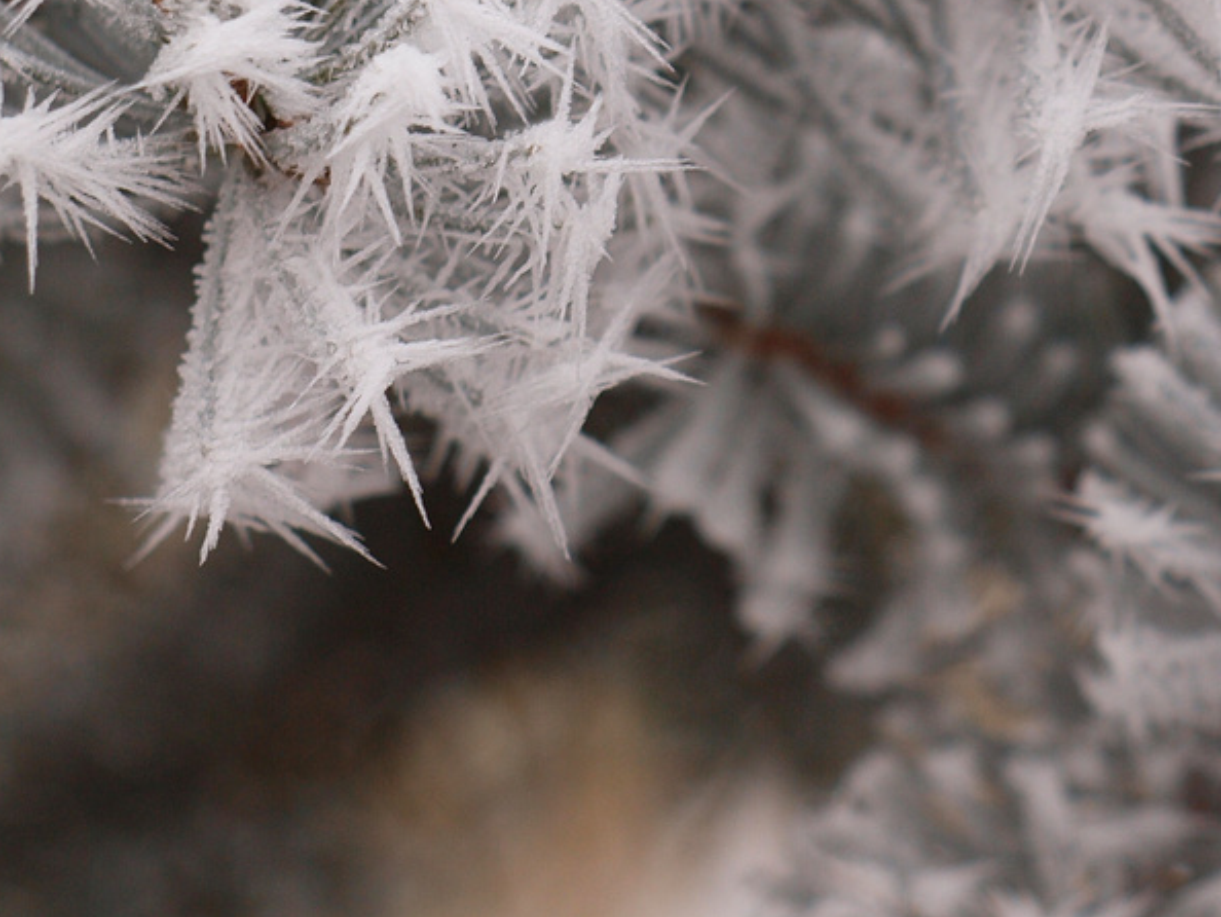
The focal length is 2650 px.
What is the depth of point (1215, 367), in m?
0.190
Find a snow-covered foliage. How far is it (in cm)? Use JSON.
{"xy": [311, 112], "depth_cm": 14.6}
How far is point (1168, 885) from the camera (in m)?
0.204
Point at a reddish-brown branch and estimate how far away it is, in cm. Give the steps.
Position in the image: (823, 373)
Edge pixels: (697, 305), (952, 445)
Span in the image = √((952 − 697)² + (445 − 305)²) = 291 px
True span ≈ 2.3 cm
Depth = focal length × true span ÷ span in the image = 2650 × 2.3 ÷ 291 = 20.9 cm
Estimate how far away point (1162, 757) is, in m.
0.203
